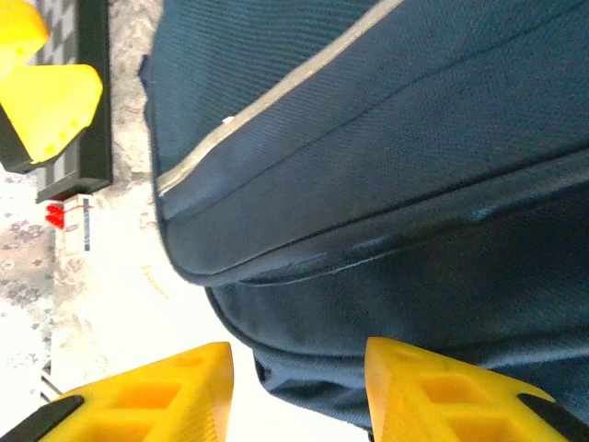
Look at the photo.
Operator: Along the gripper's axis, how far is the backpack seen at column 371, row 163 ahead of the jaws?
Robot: 31 millimeters
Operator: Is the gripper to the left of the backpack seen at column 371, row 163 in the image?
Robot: Yes
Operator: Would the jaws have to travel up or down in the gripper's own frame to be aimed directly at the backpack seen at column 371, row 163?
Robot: Up
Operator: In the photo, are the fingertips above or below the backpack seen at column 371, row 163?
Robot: Below
